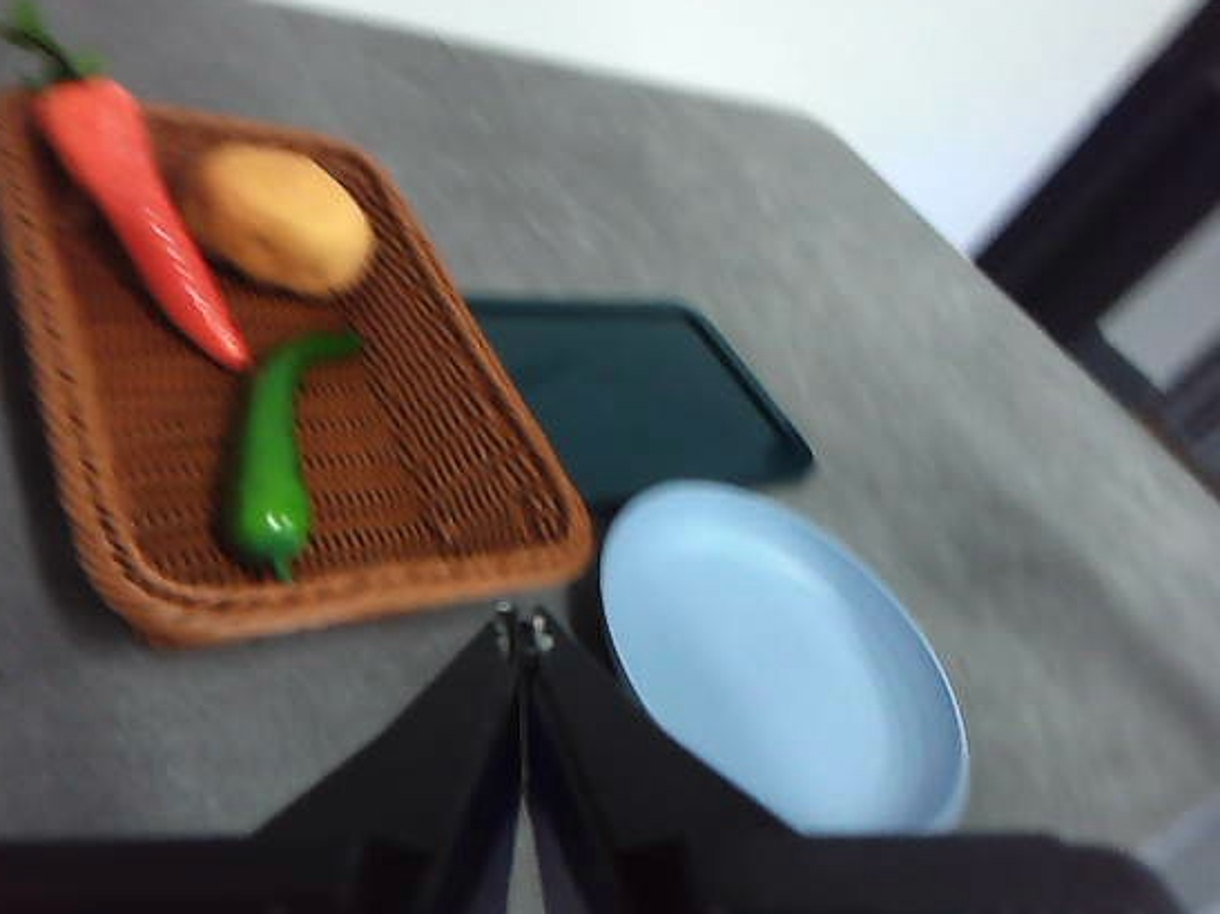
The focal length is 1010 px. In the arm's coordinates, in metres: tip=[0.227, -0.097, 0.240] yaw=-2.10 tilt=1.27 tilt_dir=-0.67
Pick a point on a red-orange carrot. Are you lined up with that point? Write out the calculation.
Red-orange carrot: pixel (139, 195)
Going straight down, the gripper lands: below the picture
Gap right in the picture ≈ -0.112 m
Gap up in the picture ≈ 0.324 m
Picture right, in the arm's axes = (cos(yaw), sin(yaw)) = (cos(-2.10), sin(-2.10)) = (-0.505, -0.863)
Picture up, in the arm's axes = (-sin(yaw), cos(yaw)) = (0.863, -0.505)
Move = gap right * picture right + gap up * picture up = -0.112 * (-0.505, -0.863) + 0.324 * (0.863, -0.505) = (0.336, -0.067) m
Goal = tip + move = (0.227, -0.097) + (0.336, -0.067) = (0.563, -0.164) m
Distance to move = sqrt(0.336^2 + (-0.067)^2) = 0.343 m
Lined up (within 0.02 m)? 0.343 >= 0.02, so no
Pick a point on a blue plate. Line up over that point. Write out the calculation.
Blue plate: pixel (775, 663)
Going straight down, the gripper lands: below the picture
Gap right in the picture ≈ 0.236 m
Gap up in the picture ≈ 0.241 m
Picture right, in the arm's axes = (cos(yaw), sin(yaw)) = (cos(-2.10), sin(-2.10)) = (-0.505, -0.863)
Picture up, in the arm's axes = (-sin(yaw), cos(yaw)) = (0.863, -0.505)
Move = gap right * picture right + gap up * picture up = 0.236 * (-0.505, -0.863) + 0.241 * (0.863, -0.505) = (0.089, -0.325) m
Goal = tip + move = (0.227, -0.097) + (0.089, -0.325) = (0.316, -0.422) m
Distance to move = sqrt(0.089^2 + (-0.325)^2) = 0.337 m
Already lined up (within 0.02 m)? 0.337 >= 0.02, so no
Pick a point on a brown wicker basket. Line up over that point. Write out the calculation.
Brown wicker basket: pixel (465, 491)
Going straight down, the gripper lands: below the picture
Gap right in the picture ≈ 0.057 m
Gap up in the picture ≈ 0.252 m
Picture right, in the arm's axes = (cos(yaw), sin(yaw)) = (cos(-2.10), sin(-2.10)) = (-0.505, -0.863)
Picture up, in the arm's axes = (-sin(yaw), cos(yaw)) = (0.863, -0.505)
Move = gap right * picture right + gap up * picture up = 0.057 * (-0.505, -0.863) + 0.252 * (0.863, -0.505) = (0.189, -0.176) m
Goal = tip + move = (0.227, -0.097) + (0.189, -0.176) = (0.416, -0.273) m
Distance to move = sqrt(0.189^2 + (-0.176)^2) = 0.258 m
Already lined up (within 0.02 m)? 0.258 >= 0.02, so no
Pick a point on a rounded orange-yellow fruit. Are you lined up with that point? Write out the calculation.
Rounded orange-yellow fruit: pixel (286, 215)
Going straight down, the gripper lands: below the picture
Gap right in the picture ≈ -0.054 m
Gap up in the picture ≈ 0.351 m
Picture right, in the arm's axes = (cos(yaw), sin(yaw)) = (cos(-2.10), sin(-2.10)) = (-0.505, -0.863)
Picture up, in the arm's axes = (-sin(yaw), cos(yaw)) = (0.863, -0.505)
Move = gap right * picture right + gap up * picture up = -0.054 * (-0.505, -0.863) + 0.351 * (0.863, -0.505) = (0.330, -0.131) m
Goal = tip + move = (0.227, -0.097) + (0.330, -0.131) = (0.557, -0.228) m
Distance to move = sqrt(0.330^2 + (-0.131)^2) = 0.355 m
Lined up (within 0.02 m)? 0.355 >= 0.02, so no
